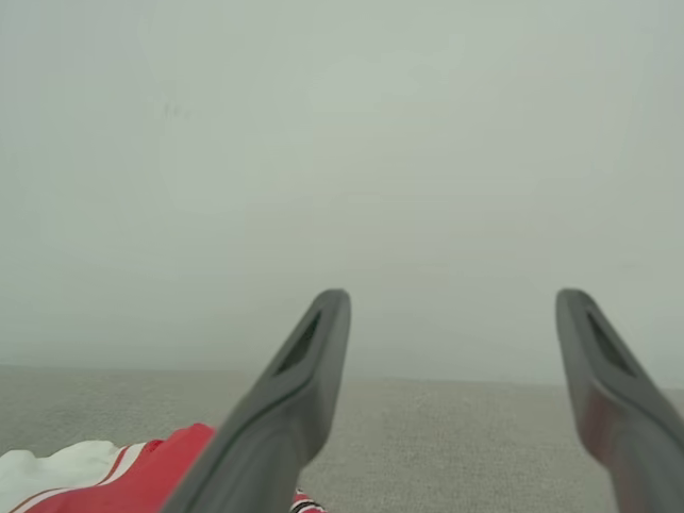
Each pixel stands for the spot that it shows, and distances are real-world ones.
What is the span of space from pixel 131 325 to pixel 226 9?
1.408 feet

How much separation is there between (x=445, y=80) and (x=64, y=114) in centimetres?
47.4

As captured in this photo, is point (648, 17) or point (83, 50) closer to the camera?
point (648, 17)

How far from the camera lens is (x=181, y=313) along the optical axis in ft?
2.435

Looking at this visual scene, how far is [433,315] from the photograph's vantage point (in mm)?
639

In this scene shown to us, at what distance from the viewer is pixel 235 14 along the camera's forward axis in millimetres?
619

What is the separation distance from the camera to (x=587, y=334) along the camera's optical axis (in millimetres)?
84

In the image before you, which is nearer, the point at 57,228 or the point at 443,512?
the point at 443,512

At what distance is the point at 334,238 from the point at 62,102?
1.229 ft

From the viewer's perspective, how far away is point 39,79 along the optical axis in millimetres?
712

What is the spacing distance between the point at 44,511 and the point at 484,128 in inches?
19.63

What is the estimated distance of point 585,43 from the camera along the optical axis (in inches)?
20.24

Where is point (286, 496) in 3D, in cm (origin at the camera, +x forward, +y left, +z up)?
(7.8, 0.8, -3.5)

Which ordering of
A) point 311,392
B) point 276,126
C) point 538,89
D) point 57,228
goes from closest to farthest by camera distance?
point 311,392 → point 538,89 → point 276,126 → point 57,228

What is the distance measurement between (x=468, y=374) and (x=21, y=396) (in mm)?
467

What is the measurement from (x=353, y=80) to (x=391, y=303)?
10.50 inches

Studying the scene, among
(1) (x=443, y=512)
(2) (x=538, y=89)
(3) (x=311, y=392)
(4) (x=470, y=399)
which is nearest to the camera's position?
(3) (x=311, y=392)

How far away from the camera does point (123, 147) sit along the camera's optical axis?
0.702 m

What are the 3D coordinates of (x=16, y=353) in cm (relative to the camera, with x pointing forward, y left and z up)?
(84.5, 47.0, -14.4)

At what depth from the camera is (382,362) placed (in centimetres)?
67.5

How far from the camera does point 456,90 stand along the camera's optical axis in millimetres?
565

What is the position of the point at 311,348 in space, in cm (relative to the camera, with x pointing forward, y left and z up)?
(9.3, 0.5, -1.6)

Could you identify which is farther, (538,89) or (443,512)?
(538,89)
